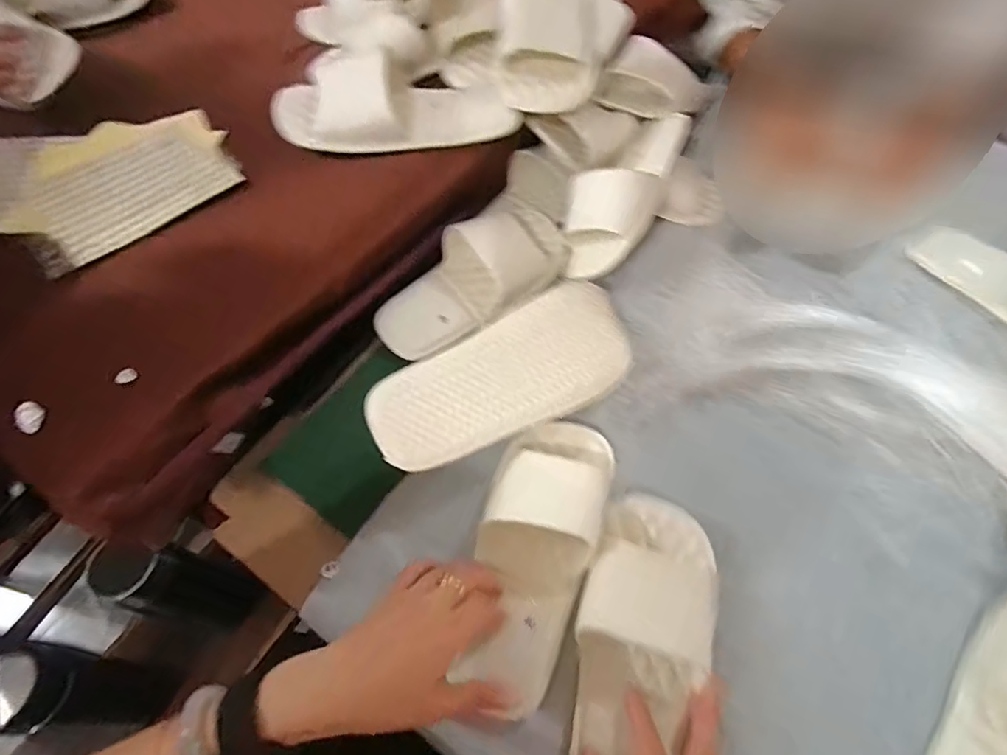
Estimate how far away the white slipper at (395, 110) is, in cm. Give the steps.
Opposite edges: (271, 115), (522, 115)
True span across the view ≈ 27.2 cm
Span in pixels = 522 − 271 = 251 px
Focal length ≈ 530 px
Depth = focal length × true span ÷ span in pixels = 530 × 27.2 ÷ 251 = 57.4 cm
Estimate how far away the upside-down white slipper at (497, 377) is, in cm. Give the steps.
Opposite edges: (378, 449), (619, 320)
True span across the view ≈ 25.4 cm
Span in pixels = √((619 − 378)² + (449 − 320)²) = 273 px
Depth = focal length × true span ÷ span in pixels = 530 × 25.4 ÷ 273 = 49.3 cm
